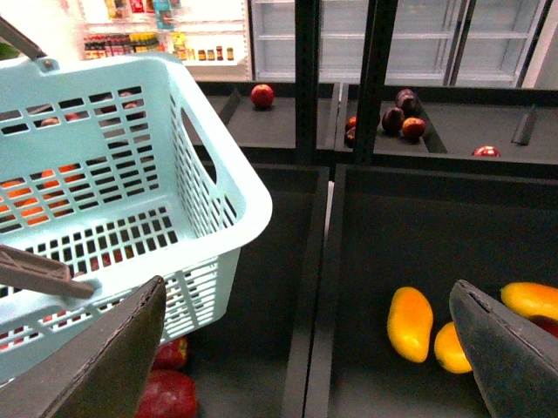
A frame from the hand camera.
Prompt: From the camera's point of view, which is nearer: the spot at column 204, row 291 or the mango near column 411, row 324?
Response: The spot at column 204, row 291 is closer.

Prompt: camera to the divider near column 314, row 284 distance pls
Roughly is fine.
Response: I'd say 50 cm.

Prompt: What distance separates the divider near column 314, row 284 from the mango near column 411, row 324? Roughly is fine.
Response: Close to 14 cm.

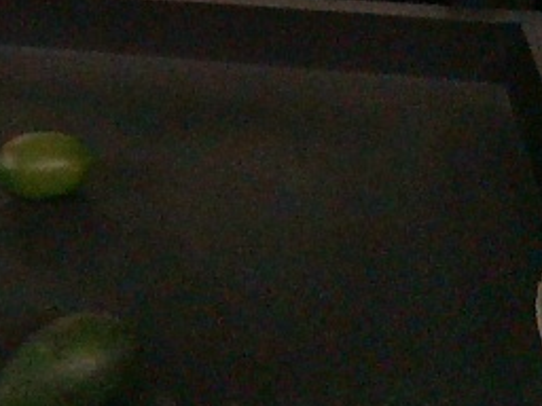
Prompt: camera to the spot at column 170, row 404 distance pls
Roughly is fine.
Response: I'd say 57 cm.

Prompt: What distance separates the spot at column 468, row 1 from the spot at column 140, row 390? Roughly is fine.
Response: Close to 52 cm.

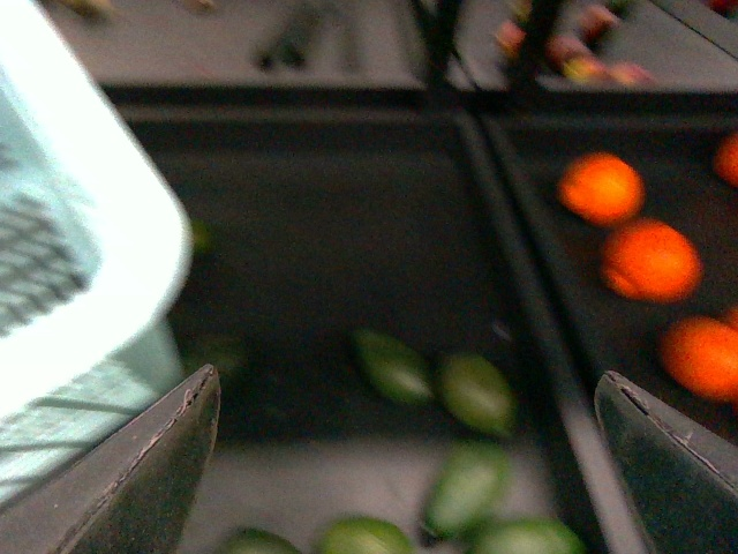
Prompt: camera to the spot at column 578, row 191 distance pls
Roughly is fine.
Response: I'd say 65 cm.

Prompt: What distance separates the spot at column 618, row 291 from the spot at column 183, row 449? Roughly is fine.
Response: Close to 59 cm.

